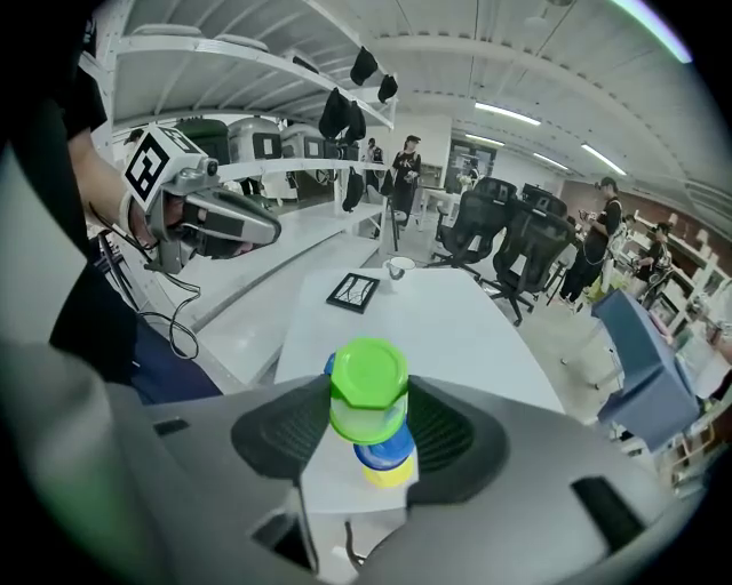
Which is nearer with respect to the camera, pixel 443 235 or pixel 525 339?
pixel 525 339

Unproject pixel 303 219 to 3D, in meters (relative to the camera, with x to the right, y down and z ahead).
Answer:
(-0.485, -0.530, 1.153)

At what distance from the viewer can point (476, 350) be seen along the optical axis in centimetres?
37.5

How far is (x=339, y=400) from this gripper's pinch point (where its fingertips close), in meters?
0.023

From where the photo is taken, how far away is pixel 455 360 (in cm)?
35.5

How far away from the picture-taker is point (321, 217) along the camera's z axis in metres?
1.219

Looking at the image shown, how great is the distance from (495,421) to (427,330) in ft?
1.267

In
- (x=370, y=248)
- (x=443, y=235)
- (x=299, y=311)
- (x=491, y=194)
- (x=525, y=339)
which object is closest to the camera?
(x=299, y=311)

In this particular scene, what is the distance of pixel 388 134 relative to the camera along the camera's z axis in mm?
3754

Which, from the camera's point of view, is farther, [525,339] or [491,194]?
[525,339]

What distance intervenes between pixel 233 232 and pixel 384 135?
222.42 inches

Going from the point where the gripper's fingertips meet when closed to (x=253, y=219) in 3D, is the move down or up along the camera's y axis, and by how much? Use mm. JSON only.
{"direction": "up", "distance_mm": 129}

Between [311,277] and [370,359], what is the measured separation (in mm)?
510

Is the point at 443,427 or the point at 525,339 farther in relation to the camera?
the point at 525,339

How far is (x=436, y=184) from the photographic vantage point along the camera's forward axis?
4.190 meters

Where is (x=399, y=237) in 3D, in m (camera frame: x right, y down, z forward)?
(0.486, -0.924, 2.762)

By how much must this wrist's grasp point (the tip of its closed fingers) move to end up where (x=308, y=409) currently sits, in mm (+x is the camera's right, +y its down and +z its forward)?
(-28, 13, -24)

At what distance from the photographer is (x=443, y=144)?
3.674m

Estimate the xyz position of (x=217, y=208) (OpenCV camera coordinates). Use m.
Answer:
(-0.149, -0.083, 0.126)

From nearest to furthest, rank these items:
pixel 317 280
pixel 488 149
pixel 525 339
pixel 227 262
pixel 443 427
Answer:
1. pixel 443 427
2. pixel 317 280
3. pixel 227 262
4. pixel 525 339
5. pixel 488 149

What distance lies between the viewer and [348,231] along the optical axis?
7.328 ft

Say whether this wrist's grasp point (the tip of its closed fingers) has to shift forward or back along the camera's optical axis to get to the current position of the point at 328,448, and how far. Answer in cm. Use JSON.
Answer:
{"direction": "forward", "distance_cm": 11.8}

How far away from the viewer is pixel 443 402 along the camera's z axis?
0.240 ft

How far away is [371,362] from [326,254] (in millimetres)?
1739

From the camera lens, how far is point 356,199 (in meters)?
1.065

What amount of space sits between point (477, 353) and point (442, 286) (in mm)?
268

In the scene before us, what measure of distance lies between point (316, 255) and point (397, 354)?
5.669 feet
